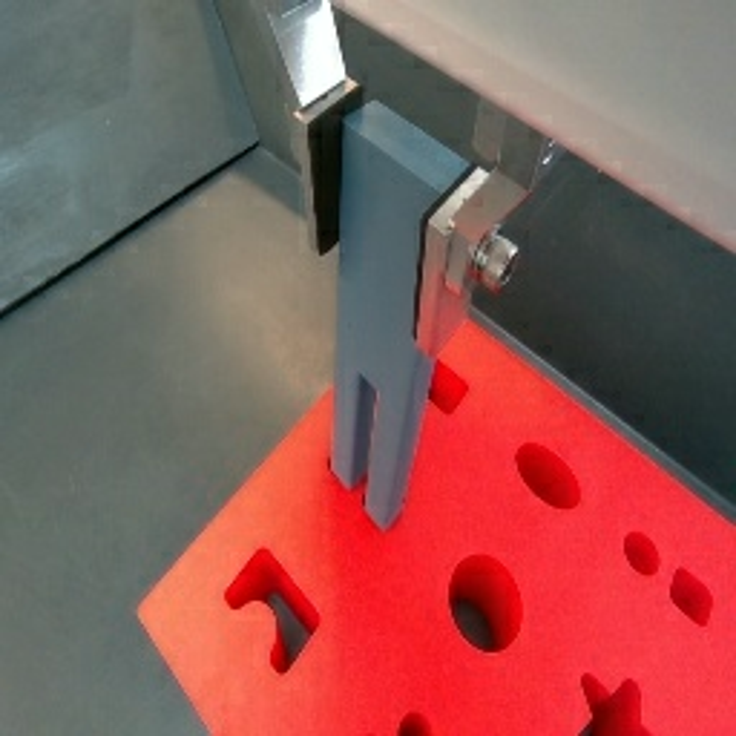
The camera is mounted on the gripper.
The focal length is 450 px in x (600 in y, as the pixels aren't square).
Q1. Let me know the depth of pixel (521, 99). Use cm. Just the number.
A1. 7.4

Q2. Can you tell how far pixel (599, 392) is from the camera, in cm? Just the number.
A2. 33.6

Q3. I need to know: is pixel (237, 697) over 9 cm from the camera?
A3. yes

Q4. I need the actual distance from pixel (521, 99) to pixel (171, 421), not the on-screen one. Use cm. Just the number.
A4. 29.5

